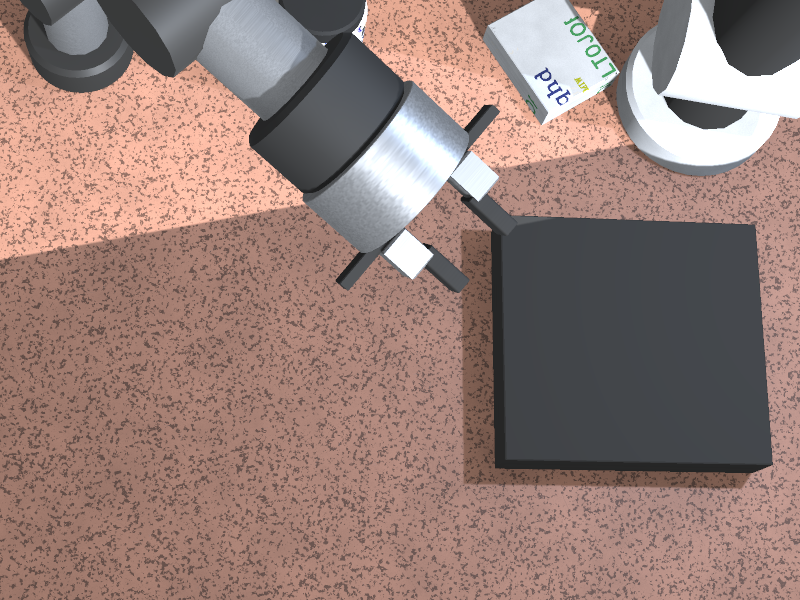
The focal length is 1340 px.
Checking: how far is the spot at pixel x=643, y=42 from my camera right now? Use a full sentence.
From the viewpoint of this photo, the spot at pixel x=643, y=42 is 41.3 inches away.

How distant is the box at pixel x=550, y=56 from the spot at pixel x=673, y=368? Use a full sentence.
Measured in 3D, the distance from the spot at pixel x=673, y=368 to the box at pixel x=550, y=56 is 10.4 inches.

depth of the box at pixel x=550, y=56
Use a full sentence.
Looking through the camera, the box at pixel x=550, y=56 is about 41.2 inches away.

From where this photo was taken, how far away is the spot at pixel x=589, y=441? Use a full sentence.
The z-distance from the camera to the spot at pixel x=589, y=441 is 37.4 inches.

